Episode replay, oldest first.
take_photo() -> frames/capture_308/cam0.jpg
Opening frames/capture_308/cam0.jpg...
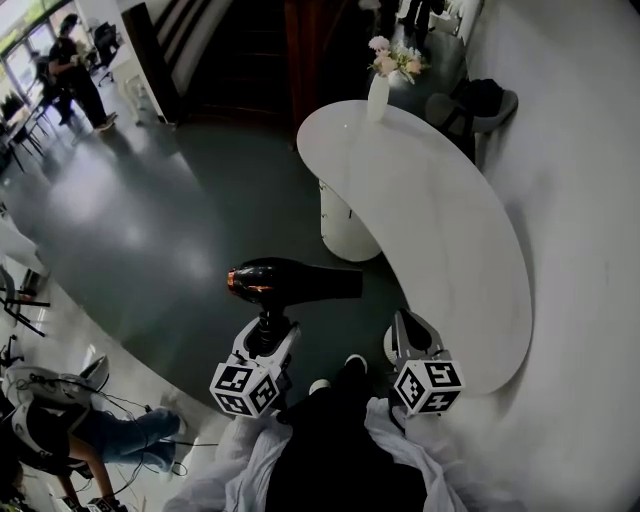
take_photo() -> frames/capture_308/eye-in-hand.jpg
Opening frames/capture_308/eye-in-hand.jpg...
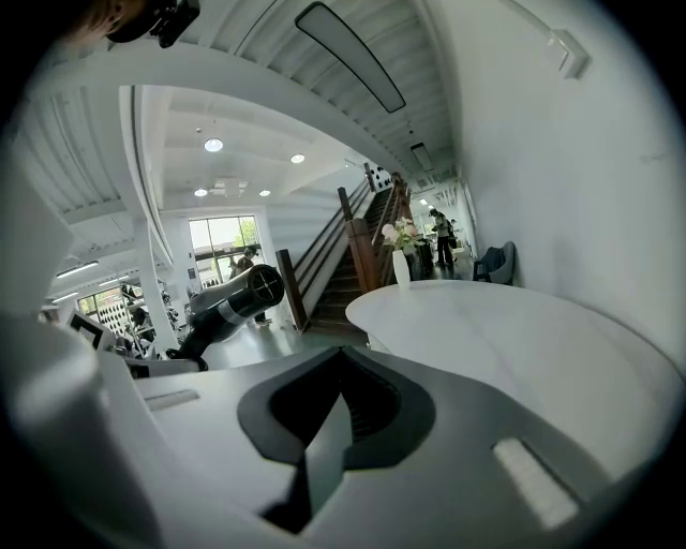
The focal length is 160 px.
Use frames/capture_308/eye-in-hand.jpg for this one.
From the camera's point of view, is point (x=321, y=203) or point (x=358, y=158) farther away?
point (x=358, y=158)
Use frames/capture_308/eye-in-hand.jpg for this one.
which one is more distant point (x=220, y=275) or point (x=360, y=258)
point (x=220, y=275)
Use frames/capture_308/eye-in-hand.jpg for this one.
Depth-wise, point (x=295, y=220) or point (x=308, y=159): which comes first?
point (x=295, y=220)
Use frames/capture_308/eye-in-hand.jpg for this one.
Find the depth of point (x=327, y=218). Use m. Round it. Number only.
3.3
